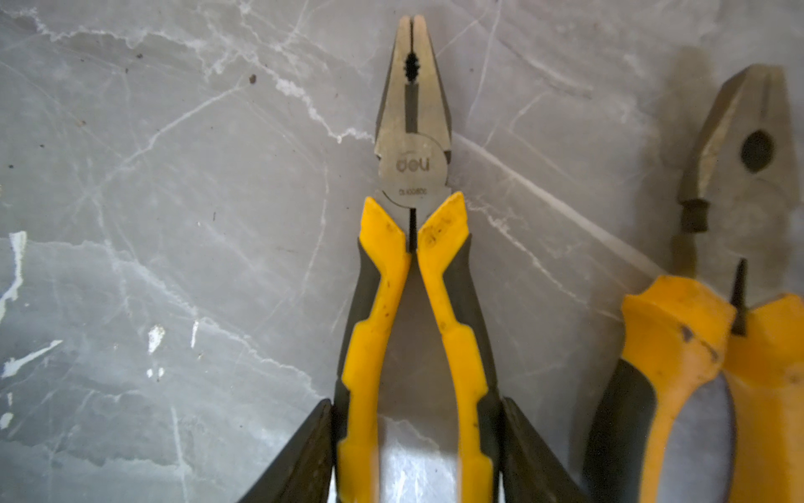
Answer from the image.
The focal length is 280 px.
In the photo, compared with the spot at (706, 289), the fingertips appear lower.
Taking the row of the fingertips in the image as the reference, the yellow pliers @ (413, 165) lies above it.
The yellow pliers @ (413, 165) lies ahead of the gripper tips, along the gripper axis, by 2.5 cm.
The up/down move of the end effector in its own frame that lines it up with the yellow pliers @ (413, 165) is 7.2 cm up.
